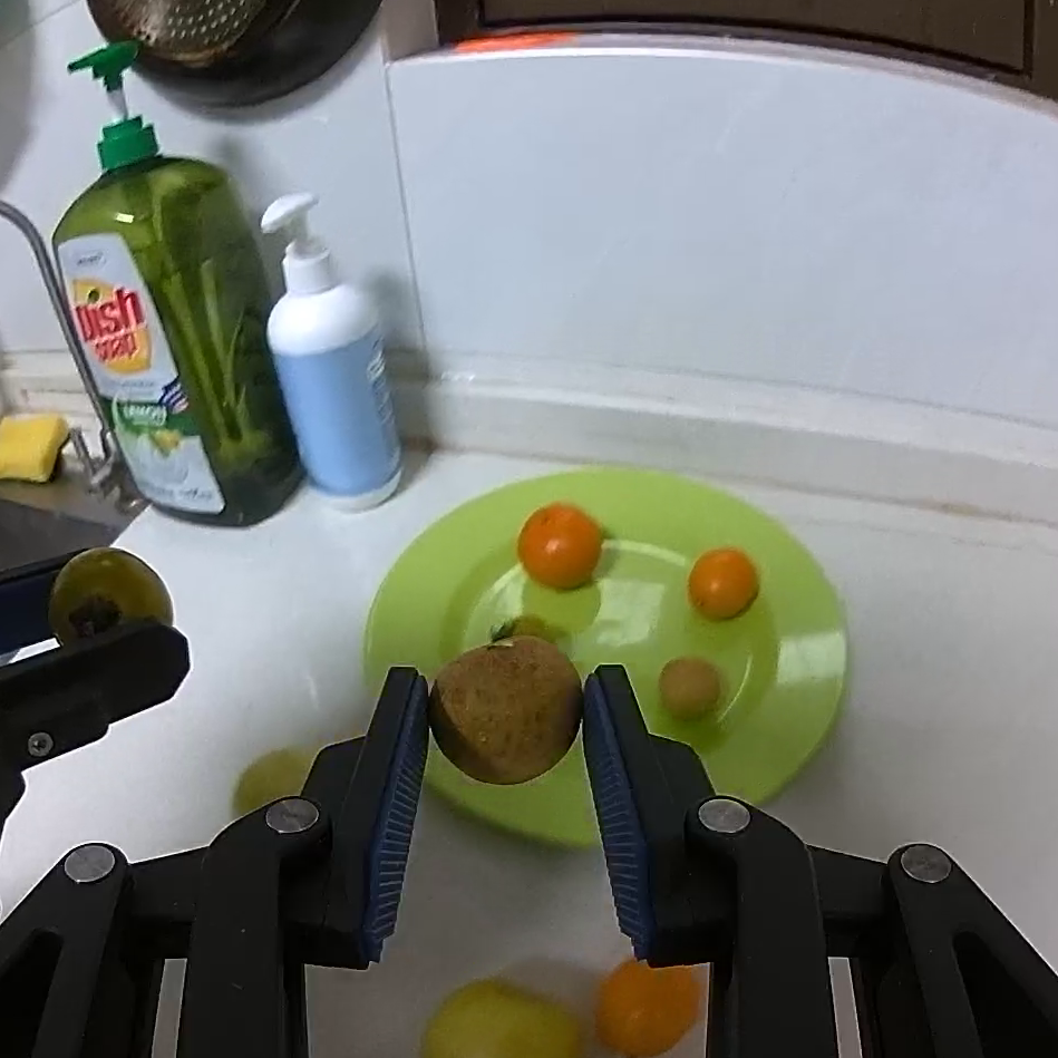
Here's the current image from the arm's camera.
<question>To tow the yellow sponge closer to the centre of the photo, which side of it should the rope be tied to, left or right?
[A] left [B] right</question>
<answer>[B]</answer>
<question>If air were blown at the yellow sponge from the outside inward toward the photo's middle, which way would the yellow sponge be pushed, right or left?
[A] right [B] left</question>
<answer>[A]</answer>
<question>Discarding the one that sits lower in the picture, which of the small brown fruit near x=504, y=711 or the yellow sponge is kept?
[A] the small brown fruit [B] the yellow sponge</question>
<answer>[B]</answer>
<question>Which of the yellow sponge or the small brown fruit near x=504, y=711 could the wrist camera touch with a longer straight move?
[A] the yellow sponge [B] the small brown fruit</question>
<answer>[A]</answer>
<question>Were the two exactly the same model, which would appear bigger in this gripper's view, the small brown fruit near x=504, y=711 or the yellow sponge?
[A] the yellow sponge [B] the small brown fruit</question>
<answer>[B]</answer>
